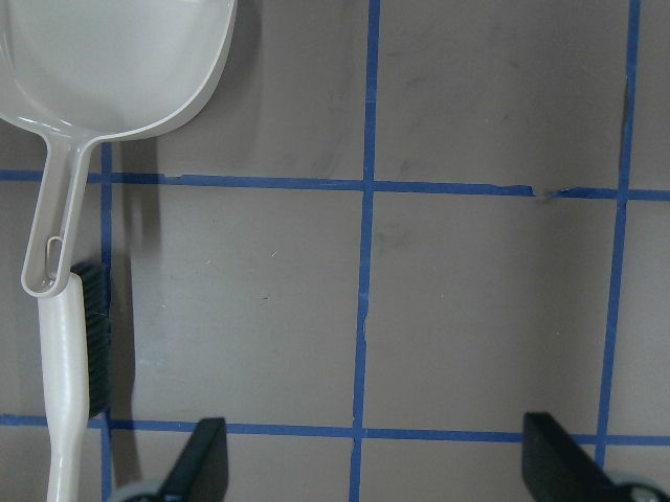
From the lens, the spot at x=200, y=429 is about 0.136 metres away.
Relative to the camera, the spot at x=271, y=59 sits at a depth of 0.441 metres.
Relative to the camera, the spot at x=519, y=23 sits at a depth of 0.438 metres.
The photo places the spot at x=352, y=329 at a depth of 0.461 metres.
